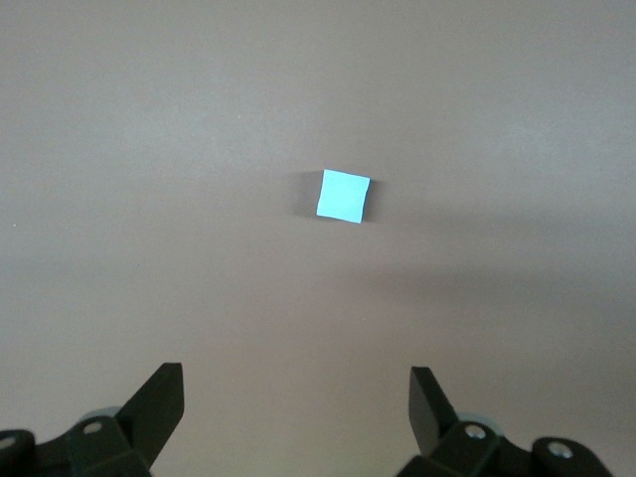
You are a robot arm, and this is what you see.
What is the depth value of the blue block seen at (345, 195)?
Around 19.7 inches.
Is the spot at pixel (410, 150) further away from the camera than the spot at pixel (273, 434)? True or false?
false
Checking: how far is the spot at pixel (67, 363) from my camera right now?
It's 24.5 inches away.
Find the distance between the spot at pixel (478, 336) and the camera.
Around 23.1 inches.
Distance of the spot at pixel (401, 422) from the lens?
Around 24.3 inches.
